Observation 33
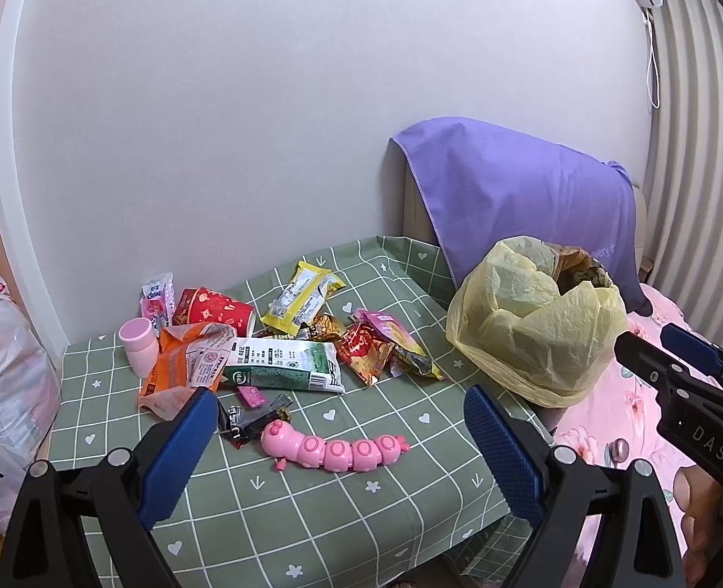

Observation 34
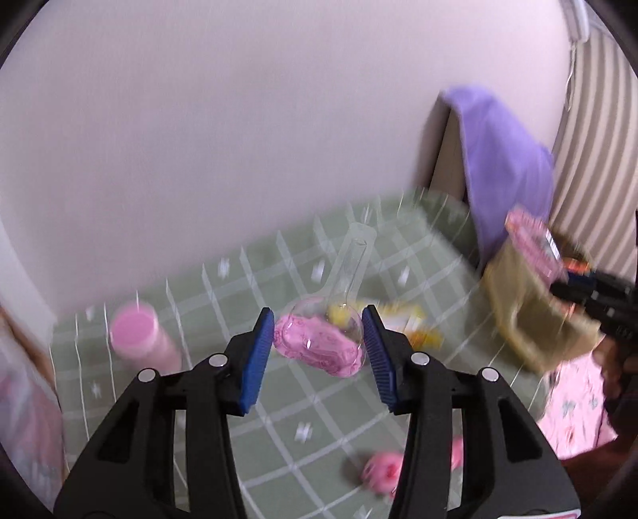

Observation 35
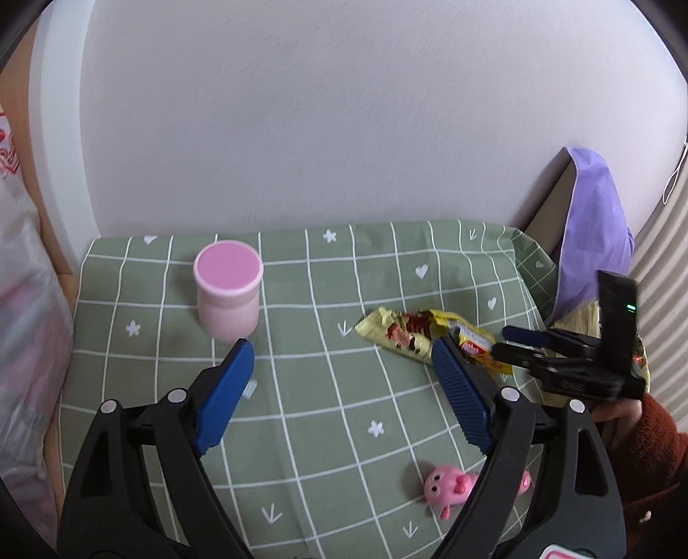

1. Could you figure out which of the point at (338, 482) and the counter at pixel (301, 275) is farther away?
The more distant is the counter at pixel (301, 275).
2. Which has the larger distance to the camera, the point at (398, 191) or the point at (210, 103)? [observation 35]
The point at (398, 191) is deeper.
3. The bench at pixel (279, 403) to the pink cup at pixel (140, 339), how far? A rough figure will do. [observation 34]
Just about 14cm.
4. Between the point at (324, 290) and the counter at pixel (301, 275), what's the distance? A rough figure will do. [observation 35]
I'd say 3cm.
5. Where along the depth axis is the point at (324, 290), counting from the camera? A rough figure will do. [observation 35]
26cm or so.
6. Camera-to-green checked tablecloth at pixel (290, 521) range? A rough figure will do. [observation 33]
Depth: 23cm.
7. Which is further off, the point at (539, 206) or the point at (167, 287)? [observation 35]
That's the point at (539, 206).
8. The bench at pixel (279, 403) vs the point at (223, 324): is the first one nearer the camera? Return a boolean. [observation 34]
True
